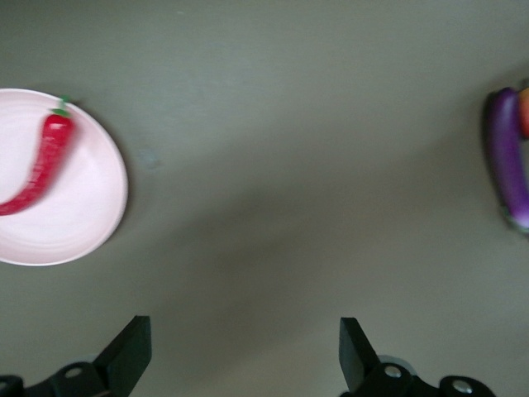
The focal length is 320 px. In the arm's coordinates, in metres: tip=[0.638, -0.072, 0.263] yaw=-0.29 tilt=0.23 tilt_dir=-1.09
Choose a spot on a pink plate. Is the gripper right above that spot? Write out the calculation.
Pink plate: at (79, 211)
Spot straight below the gripper: (225, 199)
Gap right in the image ≈ -0.178 m
Gap up in the image ≈ -0.004 m
Image right, in the arm's axes = (cos(yaw), sin(yaw)) = (cos(-0.29), sin(-0.29)) = (0.958, -0.286)
Image up, in the arm's axes = (-sin(yaw), cos(yaw)) = (0.286, 0.958)
Move = gap right × image right + gap up × image up = -0.178 × (0.958, -0.286) + (-0.004) × (0.286, 0.958) = (-0.172, 0.047) m
New position = tip + move = (0.638, -0.072) + (-0.172, 0.047) = (0.466, -0.025) m
Length of the move = √((-0.172)² + 0.047²) = 0.178 m
Lined up (within 0.02 m)? 0.178 ≥ 0.02, so no
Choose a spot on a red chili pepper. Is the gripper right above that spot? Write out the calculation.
Red chili pepper: at (58, 126)
Spot straight below the gripper: (225, 199)
Gap right in the image ≈ -0.175 m
Gap up in the image ≈ 0.098 m
Image right, in the arm's axes = (cos(yaw), sin(yaw)) = (cos(-0.29), sin(-0.29)) = (0.958, -0.286)
Image up, in the arm's axes = (-sin(yaw), cos(yaw)) = (0.286, 0.958)
Move = gap right × image right + gap up × image up = -0.175 × (0.958, -0.286) + 0.098 × (0.286, 0.958) = (-0.140, 0.144) m
New position = tip + move = (0.638, -0.072) + (-0.140, 0.144) = (0.498, 0.072) m
Length of the move = √((-0.140)² + 0.144²) = 0.201 m
Lined up (within 0.02 m)? 0.201 ≥ 0.02, so no
